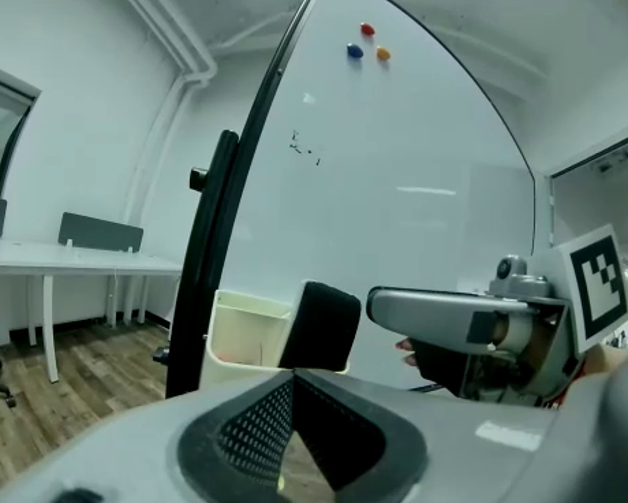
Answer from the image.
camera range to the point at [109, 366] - 91.8 centimetres
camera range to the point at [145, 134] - 151.2 centimetres
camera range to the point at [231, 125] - 176.0 centimetres
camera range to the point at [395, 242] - 30.1 centimetres
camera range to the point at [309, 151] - 24.3 centimetres
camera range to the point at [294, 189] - 23.7 centimetres
